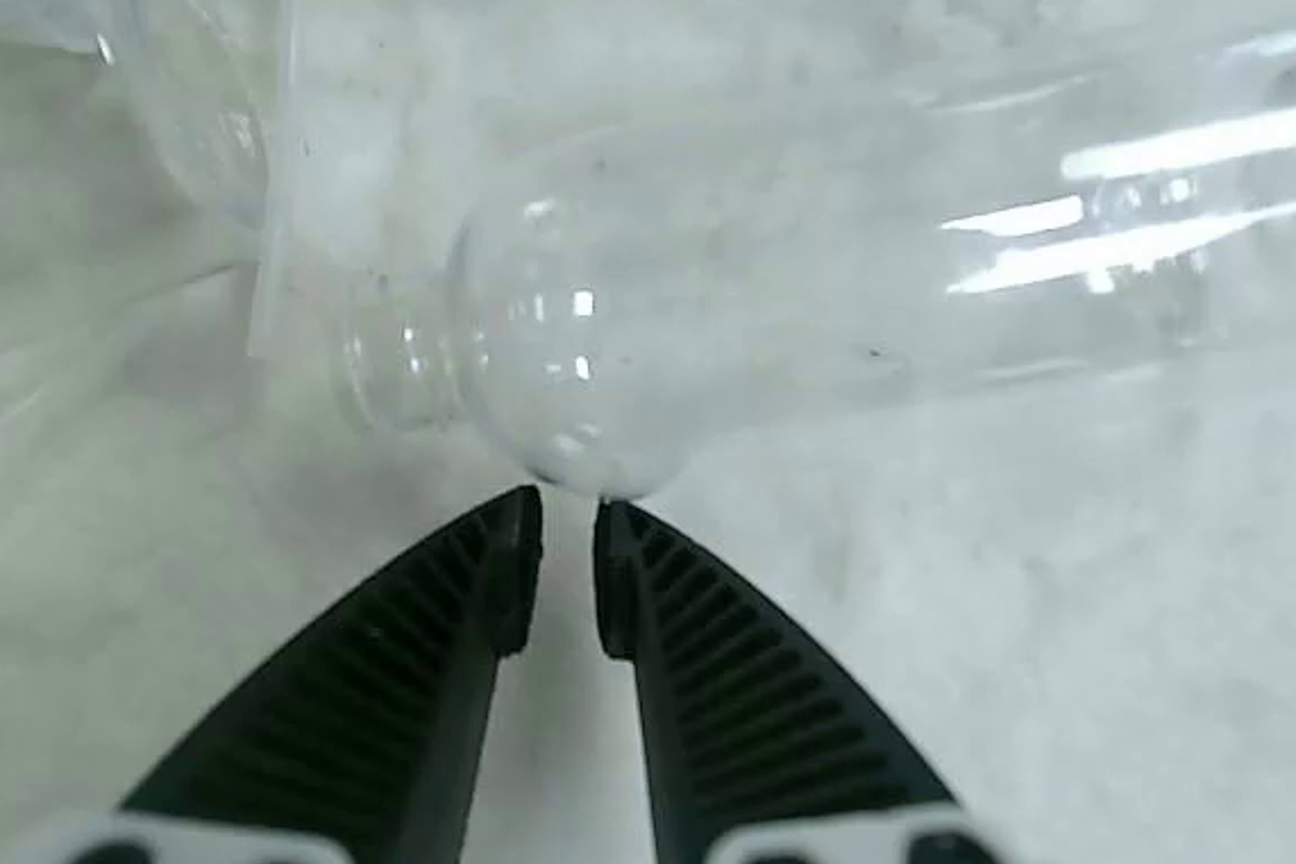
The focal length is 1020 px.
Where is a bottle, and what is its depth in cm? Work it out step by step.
Pixel: (659, 286)
Edges: (817, 109), (866, 404)
Size in pixels = sqrt((866 - 817)^2 + (404 - 109)^2) = 299 px
Real size ≈ 5.2 cm
Distance = focal length * real size / size in pixels = 1020 * 5.2 / 299 = 17.7 cm
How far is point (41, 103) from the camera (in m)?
0.17
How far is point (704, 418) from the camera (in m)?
0.18
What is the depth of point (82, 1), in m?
0.17
